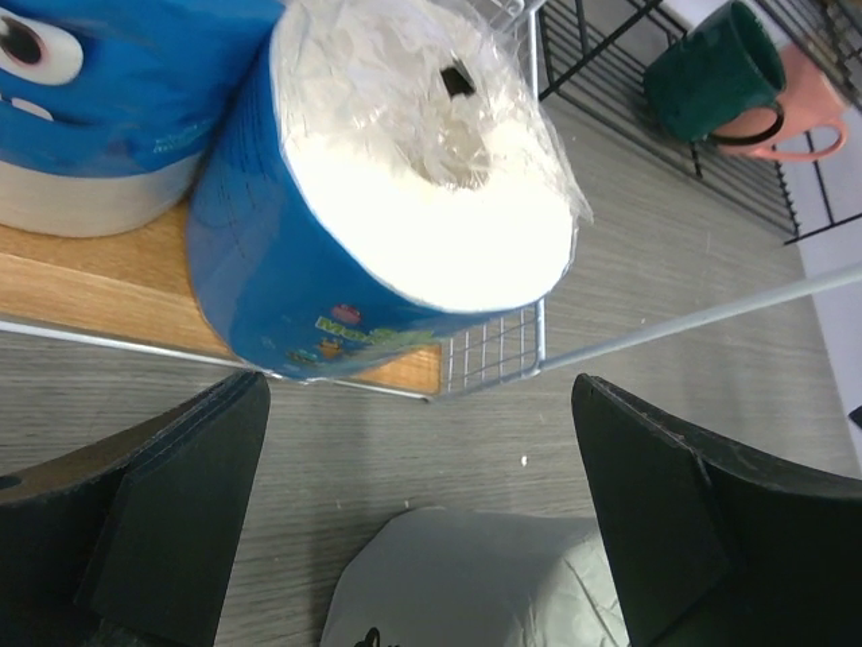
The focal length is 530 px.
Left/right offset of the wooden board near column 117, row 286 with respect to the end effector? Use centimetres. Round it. Left 11 cm
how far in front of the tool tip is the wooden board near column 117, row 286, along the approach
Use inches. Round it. ~2 in
